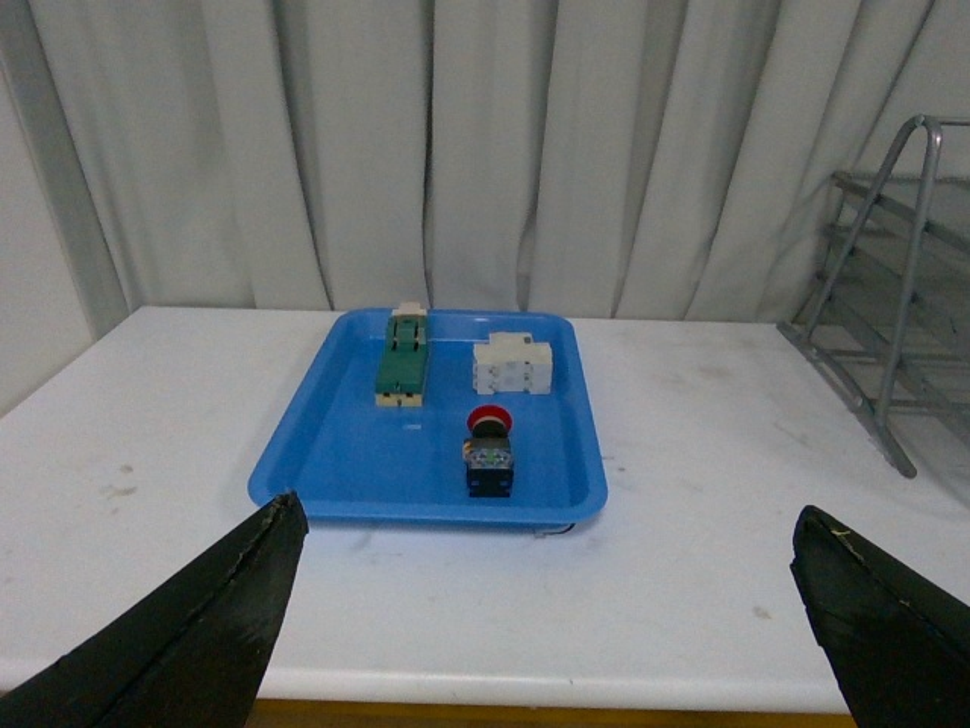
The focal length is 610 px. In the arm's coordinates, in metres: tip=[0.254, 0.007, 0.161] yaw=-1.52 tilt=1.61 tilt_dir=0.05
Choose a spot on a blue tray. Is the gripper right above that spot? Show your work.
Blue tray: pixel (335, 457)
Going straight down, the gripper lands: below the picture
Error right in the picture ~ -0.128 m
Error up in the picture ~ 0.338 m
Picture right, in the arm's axes = (cos(yaw), sin(yaw)) = (cos(-1.52), sin(-1.52)) = (0.051, -0.999)
Picture up, in the arm's axes = (-sin(yaw), cos(yaw)) = (0.999, 0.051)
Move = error right * picture right + error up * picture up = -0.128 * (0.051, -0.999) + 0.338 * (0.999, 0.051) = (0.331, 0.145) m
New position = tip + move = (0.254, 0.007) + (0.331, 0.145) = (0.585, 0.152) m
Length of the move = sqrt(0.331**2 + 0.145**2) = 0.361 m
Lined up (within 0.02 m)? 0.361 >= 0.02, so no
